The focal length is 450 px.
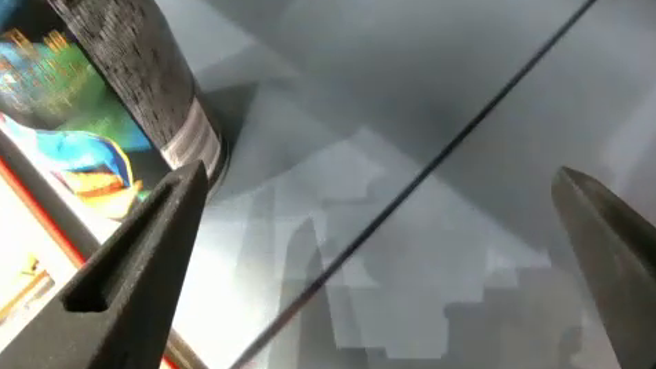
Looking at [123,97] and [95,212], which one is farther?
[95,212]

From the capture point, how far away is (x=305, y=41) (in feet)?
0.84

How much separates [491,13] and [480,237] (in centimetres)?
14.2

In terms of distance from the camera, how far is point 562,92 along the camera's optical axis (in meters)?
0.23

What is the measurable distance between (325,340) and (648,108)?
0.20 metres

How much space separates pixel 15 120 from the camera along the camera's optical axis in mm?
135

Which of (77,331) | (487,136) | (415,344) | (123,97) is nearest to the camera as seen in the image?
(77,331)

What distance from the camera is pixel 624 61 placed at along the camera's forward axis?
0.789 ft

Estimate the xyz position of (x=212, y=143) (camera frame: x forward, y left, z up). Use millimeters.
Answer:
(201, 50, 18)

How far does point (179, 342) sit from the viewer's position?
0.18 m

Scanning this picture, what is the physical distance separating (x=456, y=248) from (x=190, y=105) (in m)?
0.12

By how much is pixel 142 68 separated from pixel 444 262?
0.14 metres

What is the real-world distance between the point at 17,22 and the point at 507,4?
0.811 feet

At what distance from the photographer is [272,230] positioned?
0.663 feet

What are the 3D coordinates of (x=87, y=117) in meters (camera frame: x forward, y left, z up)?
(0.139, 0.072, 0.020)

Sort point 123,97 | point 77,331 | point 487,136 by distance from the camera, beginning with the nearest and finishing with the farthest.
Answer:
point 77,331 → point 123,97 → point 487,136

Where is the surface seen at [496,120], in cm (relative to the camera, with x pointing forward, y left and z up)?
(22.6, -8.6, 3.3)

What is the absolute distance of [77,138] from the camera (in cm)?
14.4

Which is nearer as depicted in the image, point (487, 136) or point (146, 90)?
point (146, 90)

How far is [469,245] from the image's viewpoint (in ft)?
0.64

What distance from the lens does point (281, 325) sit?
0.598ft

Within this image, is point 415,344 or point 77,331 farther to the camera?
point 415,344

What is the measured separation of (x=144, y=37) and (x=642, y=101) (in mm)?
237
